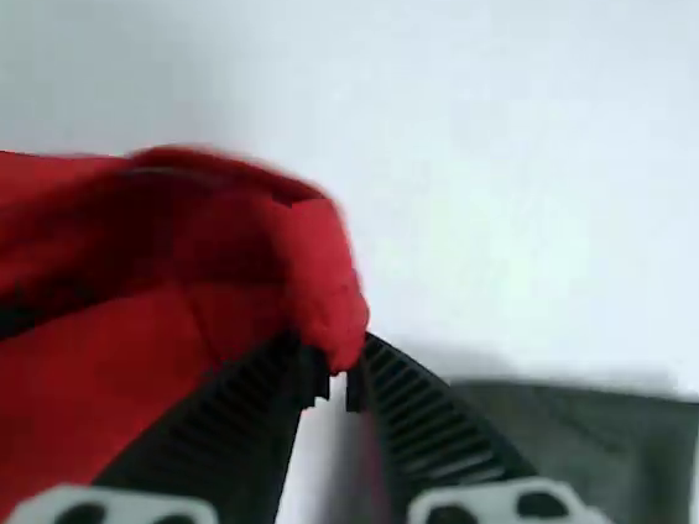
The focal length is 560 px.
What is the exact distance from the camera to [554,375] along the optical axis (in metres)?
0.240

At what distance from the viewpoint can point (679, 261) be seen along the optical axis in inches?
9.73

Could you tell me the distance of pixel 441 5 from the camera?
8.83 inches

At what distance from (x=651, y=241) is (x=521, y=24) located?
0.110m

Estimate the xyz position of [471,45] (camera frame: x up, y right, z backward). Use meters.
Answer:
(0.089, 0.050, -0.227)

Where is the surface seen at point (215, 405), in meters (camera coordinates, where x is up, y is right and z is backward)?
(-0.026, -0.024, -0.102)

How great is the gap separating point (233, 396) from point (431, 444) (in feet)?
0.123

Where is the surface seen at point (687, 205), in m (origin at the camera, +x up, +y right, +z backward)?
(0.025, 0.151, -0.246)

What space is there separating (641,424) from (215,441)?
207 mm

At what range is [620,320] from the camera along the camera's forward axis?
244 mm

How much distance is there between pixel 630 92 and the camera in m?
0.239

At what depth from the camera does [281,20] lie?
0.214 metres

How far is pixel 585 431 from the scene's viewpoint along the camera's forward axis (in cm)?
22.5

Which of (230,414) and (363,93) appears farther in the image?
(363,93)

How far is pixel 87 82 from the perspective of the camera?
0.670ft

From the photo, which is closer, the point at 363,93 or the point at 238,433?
the point at 238,433

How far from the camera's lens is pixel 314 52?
8.55 inches

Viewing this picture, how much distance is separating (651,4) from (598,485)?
205 millimetres

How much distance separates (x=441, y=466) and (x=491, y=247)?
157 mm

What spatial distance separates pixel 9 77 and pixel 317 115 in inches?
4.30
